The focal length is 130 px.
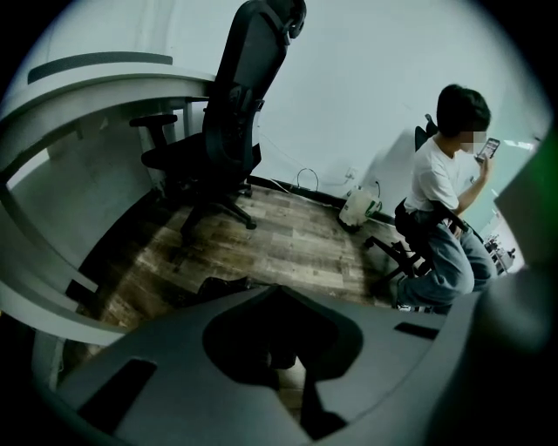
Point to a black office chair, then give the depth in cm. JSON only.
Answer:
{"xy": [231, 114], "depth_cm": 41.1}

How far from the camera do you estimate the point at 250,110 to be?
16.94 inches

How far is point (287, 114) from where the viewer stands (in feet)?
2.543

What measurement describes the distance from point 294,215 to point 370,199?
582mm

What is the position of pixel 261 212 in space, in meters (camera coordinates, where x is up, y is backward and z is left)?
(0.072, -0.974, 0.132)

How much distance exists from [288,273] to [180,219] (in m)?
0.778

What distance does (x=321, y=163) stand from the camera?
3.271 ft

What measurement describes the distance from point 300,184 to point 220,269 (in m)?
0.937

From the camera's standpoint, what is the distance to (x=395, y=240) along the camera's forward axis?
1105 millimetres

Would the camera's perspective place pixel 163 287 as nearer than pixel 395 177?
Yes

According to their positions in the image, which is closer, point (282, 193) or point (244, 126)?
point (244, 126)

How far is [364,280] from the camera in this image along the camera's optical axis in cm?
73.4

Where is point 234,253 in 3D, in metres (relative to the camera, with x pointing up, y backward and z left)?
(-0.174, -0.699, 0.248)

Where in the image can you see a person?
(433, 181)

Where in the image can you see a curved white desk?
(88,95)

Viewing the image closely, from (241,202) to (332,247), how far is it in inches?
29.98

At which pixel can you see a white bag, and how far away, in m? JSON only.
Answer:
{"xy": [357, 206], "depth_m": 0.911}

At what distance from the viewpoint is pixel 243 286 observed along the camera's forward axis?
1.067ft

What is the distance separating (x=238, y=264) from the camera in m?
0.661

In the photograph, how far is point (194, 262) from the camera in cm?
60.7

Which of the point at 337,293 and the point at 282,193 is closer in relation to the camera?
the point at 337,293
